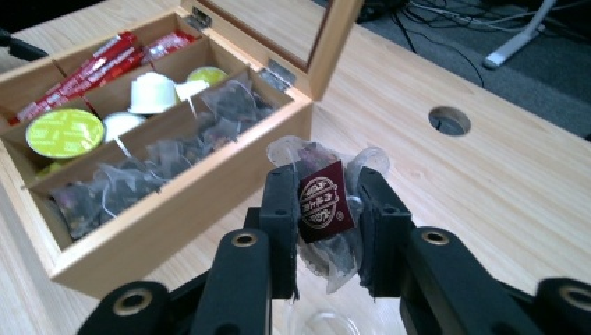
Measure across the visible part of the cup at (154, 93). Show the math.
Actual size: about 3.9 cm
Opposite edges: (131, 93), (174, 93)
Apparent size = 174 - 131 = 43 px
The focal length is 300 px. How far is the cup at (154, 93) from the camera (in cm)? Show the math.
Distance = focal length * actual size / apparent size = 300 * 3.9 / 43 = 27.2 cm
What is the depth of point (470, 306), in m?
0.051
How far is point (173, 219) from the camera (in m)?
0.234
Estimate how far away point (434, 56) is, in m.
1.477
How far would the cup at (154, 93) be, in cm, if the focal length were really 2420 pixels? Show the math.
Distance = focal length * actual size / apparent size = 2420 * 3.9 / 43 = 219.5 cm
